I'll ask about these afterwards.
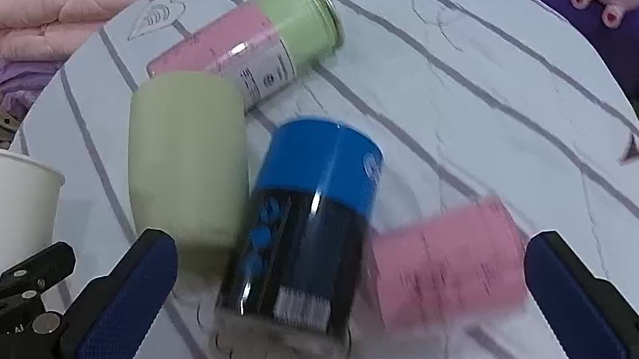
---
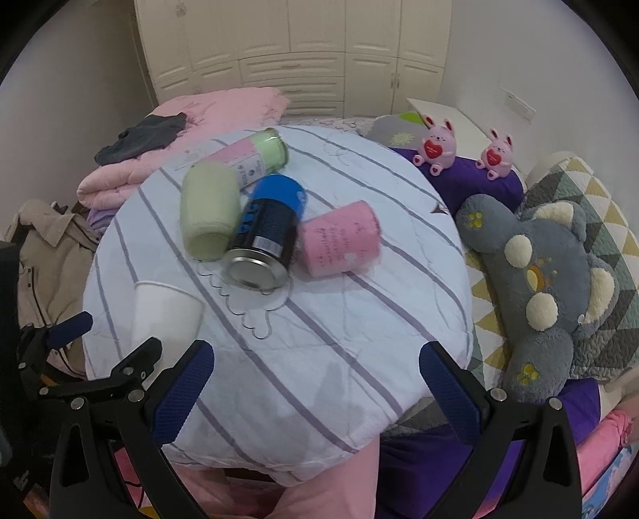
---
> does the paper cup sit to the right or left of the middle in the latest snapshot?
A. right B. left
B. left
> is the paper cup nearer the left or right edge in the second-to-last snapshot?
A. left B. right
A. left
